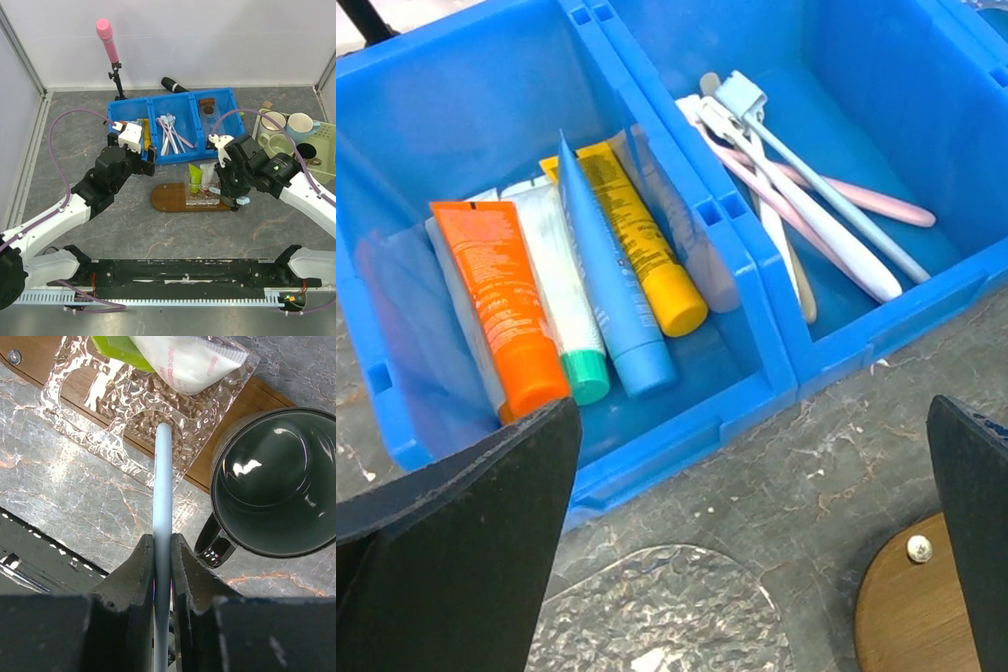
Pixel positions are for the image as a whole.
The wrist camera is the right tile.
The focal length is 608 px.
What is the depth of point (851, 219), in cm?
35.5
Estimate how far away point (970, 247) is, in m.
0.35
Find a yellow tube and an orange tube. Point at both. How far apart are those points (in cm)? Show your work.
Yellow tube: pixel (641, 238), depth ~ 34.0 cm
Orange tube: pixel (502, 301), depth ~ 29.8 cm
Offset across the image ~ 7.2 cm
Depth offset = 34.0 - 29.8 = 4.2 cm
Straight-line distance = sqrt(offset across the image**2 + depth offset**2) = sqrt(7.2**2 + 4.2**2) = 8.3 cm
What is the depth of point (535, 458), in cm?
11.8
